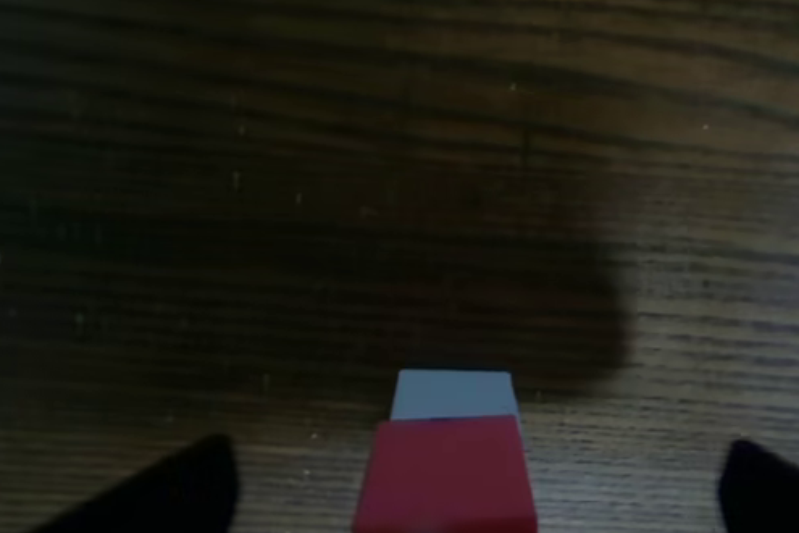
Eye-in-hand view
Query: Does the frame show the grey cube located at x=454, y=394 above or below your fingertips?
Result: above
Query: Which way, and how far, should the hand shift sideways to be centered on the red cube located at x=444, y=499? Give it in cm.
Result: left: 0.3
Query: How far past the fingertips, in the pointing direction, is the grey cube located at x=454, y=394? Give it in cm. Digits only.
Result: 1.8
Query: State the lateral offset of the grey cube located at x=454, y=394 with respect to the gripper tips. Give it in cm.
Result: left: 0.5
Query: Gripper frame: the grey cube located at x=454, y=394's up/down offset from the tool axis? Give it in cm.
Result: up: 0.3
